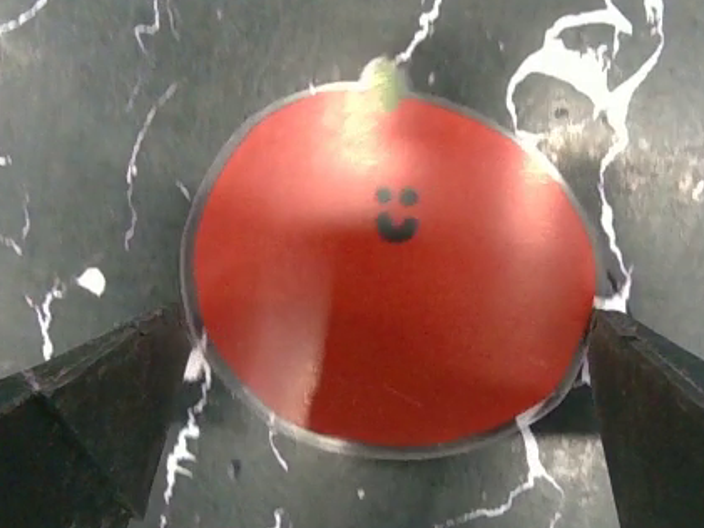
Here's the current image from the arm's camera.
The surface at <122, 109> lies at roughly 6 inches from the camera.
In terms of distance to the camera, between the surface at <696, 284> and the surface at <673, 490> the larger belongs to the surface at <696, 284>.
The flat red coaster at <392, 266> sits 6 inches from the camera.
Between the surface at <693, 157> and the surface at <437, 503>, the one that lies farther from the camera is the surface at <437, 503>.
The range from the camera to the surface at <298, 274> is 6 inches.
